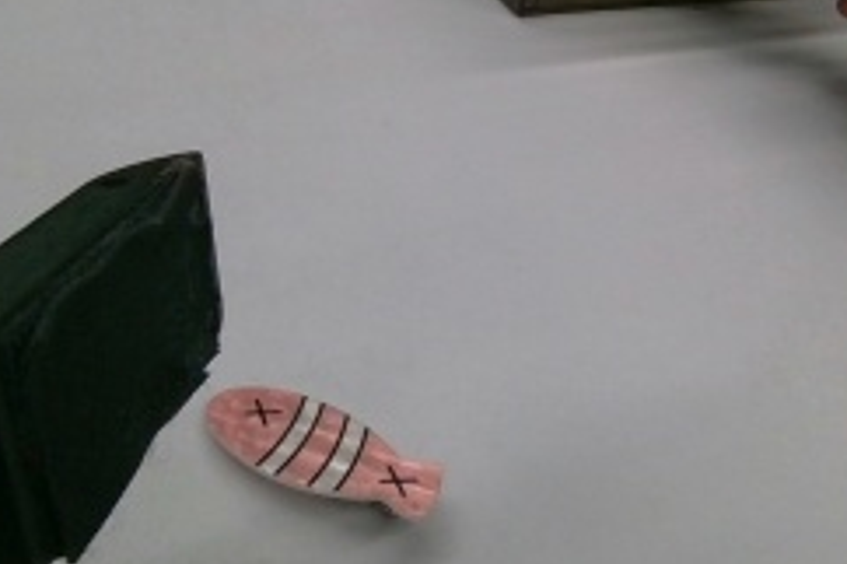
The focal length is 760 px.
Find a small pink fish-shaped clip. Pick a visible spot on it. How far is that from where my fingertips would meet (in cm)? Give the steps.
Where the fingertips would meet: pixel (590, 222), depth ≈ 11.2 cm
Small pink fish-shaped clip: pixel (288, 432), depth ≈ 16.4 cm
Forward = object depth − fingertip depth = 16.4 − 11.2 = 5.2 cm
Right of the fingertips ≈ -6.0 cm
Down from the fingertips ≈ 4.9 cm
Distance = √(forward² + right² + down²) = √(5.2² + (-6.0)² + 4.9²) = 9.3 cm
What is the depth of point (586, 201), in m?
0.258
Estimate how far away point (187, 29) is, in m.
0.285
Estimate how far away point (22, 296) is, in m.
0.061
